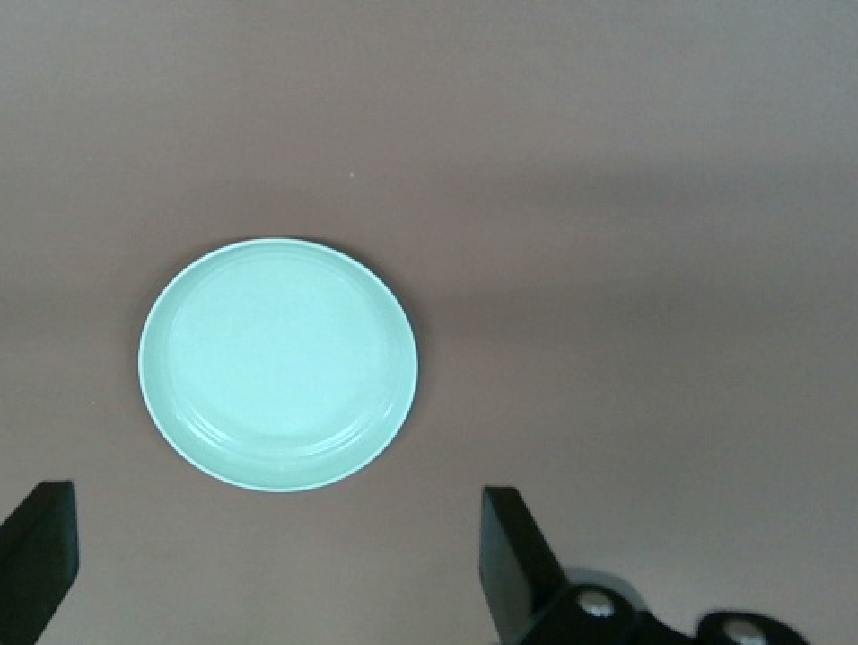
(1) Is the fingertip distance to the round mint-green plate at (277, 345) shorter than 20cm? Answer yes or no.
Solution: no
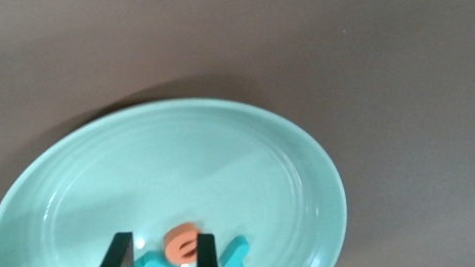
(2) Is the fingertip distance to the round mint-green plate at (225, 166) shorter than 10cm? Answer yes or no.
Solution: yes
